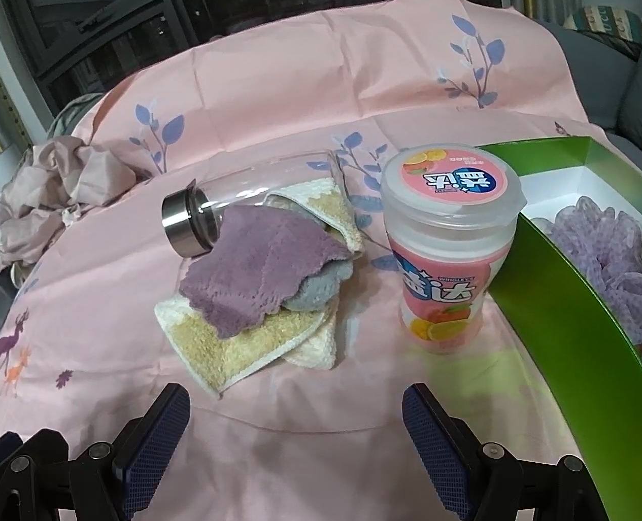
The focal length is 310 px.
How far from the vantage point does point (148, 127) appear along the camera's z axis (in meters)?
0.477

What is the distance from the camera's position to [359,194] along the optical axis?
312 mm

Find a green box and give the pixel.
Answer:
(569, 310)

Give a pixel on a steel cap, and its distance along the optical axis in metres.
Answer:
(193, 223), 0.259 metres

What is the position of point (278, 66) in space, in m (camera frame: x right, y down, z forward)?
(-0.063, -0.329, 0.452)

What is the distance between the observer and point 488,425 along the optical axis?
0.136 m

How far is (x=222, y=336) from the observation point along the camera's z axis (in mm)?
164

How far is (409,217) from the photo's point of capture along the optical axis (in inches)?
4.75

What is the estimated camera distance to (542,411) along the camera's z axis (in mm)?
131

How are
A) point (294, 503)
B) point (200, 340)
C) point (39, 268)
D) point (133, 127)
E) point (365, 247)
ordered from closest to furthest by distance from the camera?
point (294, 503)
point (200, 340)
point (365, 247)
point (39, 268)
point (133, 127)

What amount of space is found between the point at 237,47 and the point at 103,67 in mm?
1740

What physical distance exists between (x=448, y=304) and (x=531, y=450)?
9.8 centimetres

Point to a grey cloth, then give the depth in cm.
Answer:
(323,282), 16.3 cm

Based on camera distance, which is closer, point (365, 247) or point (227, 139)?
point (365, 247)

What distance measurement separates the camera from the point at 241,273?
0.174 metres

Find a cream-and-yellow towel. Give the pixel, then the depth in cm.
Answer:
(244,348), 18.2 cm

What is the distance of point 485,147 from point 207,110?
45.1 centimetres

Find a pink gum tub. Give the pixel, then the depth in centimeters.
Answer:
(449,249), 11.8 centimeters

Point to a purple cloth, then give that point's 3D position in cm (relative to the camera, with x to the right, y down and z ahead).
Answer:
(257, 264), at (-3.6, 0.2, 17.4)

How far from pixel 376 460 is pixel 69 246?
52.5 centimetres

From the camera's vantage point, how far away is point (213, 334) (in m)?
0.182

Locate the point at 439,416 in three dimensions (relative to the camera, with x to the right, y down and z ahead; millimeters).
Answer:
(38, 47, 85)

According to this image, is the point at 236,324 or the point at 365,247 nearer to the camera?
the point at 236,324
